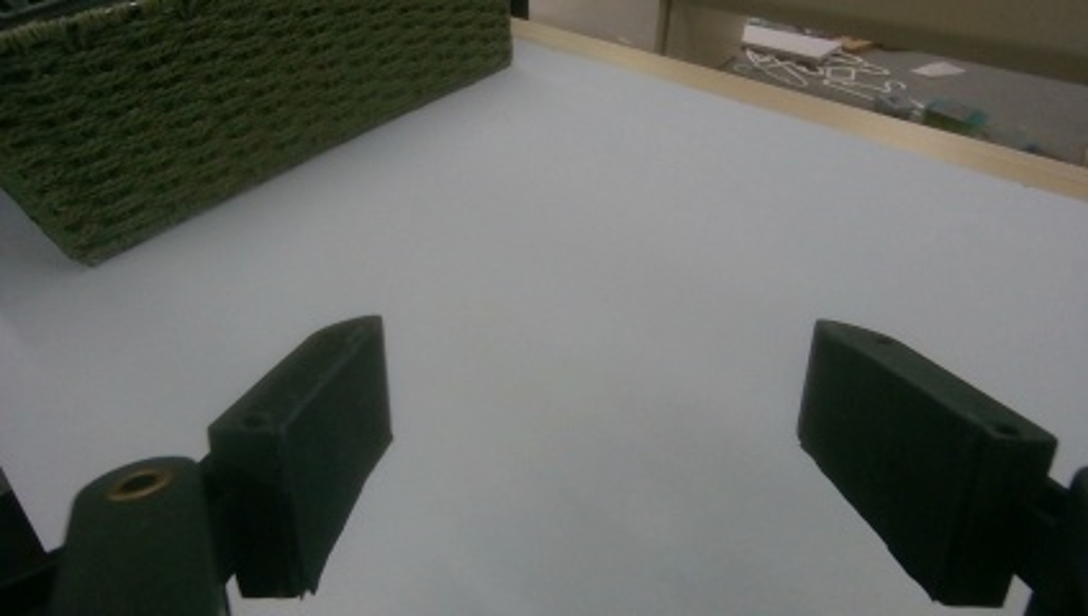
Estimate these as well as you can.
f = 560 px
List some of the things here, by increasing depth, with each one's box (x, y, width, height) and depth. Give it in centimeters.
1. green woven basket: [0, 0, 511, 264], 30.5 cm
2. white paper: [914, 62, 51, 15], 206.0 cm
3. white paper: [742, 26, 100, 36], 220.3 cm

